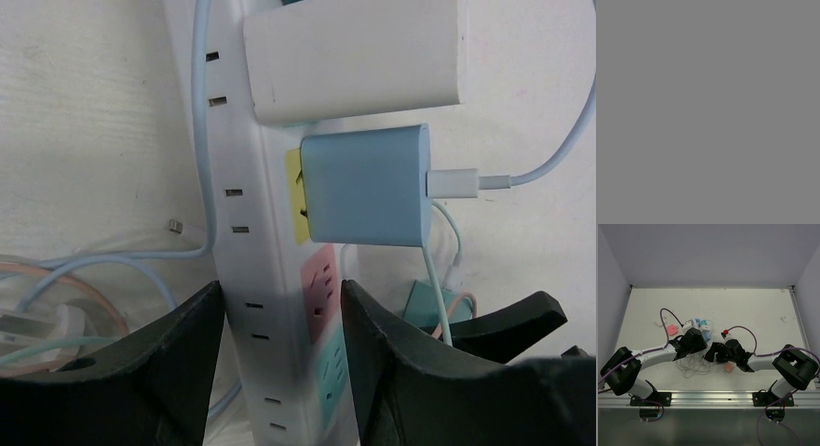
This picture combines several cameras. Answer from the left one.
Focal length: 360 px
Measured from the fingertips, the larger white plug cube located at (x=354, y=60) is 4 in away.
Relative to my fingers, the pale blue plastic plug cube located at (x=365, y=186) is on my right.
